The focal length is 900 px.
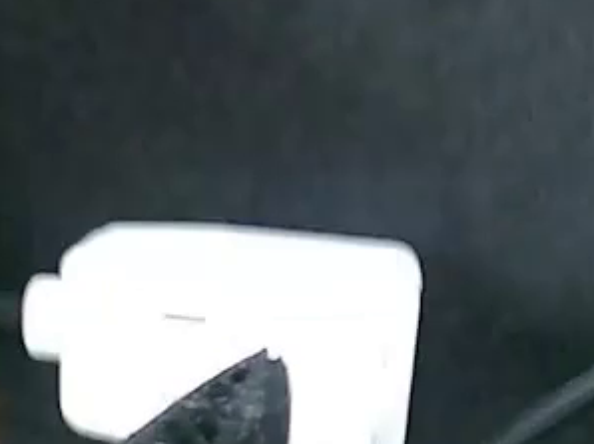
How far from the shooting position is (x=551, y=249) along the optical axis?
127 millimetres

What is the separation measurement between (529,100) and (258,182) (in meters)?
0.040

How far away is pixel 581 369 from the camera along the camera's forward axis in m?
0.131

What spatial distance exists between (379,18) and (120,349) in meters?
0.058

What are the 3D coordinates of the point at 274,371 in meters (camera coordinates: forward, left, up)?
(0.122, 0.003, -0.020)

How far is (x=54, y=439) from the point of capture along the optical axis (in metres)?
0.153

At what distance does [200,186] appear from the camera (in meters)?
0.135

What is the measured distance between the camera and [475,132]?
0.125 metres

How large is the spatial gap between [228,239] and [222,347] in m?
0.016

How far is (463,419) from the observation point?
0.137 m

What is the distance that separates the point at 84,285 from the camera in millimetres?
126

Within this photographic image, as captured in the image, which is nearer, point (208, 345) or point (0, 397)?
point (208, 345)

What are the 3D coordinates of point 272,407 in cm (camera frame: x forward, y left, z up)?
(11.9, 0.3, -2.5)

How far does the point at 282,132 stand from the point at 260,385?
0.119 ft

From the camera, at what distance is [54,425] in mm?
152

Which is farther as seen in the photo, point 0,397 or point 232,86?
point 0,397

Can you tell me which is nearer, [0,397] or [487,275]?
[487,275]

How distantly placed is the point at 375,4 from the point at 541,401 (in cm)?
6.3

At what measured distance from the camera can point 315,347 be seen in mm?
122

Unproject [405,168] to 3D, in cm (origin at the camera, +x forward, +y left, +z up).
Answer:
(12.8, -1.5, 0.8)

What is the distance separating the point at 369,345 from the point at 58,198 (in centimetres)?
5.4
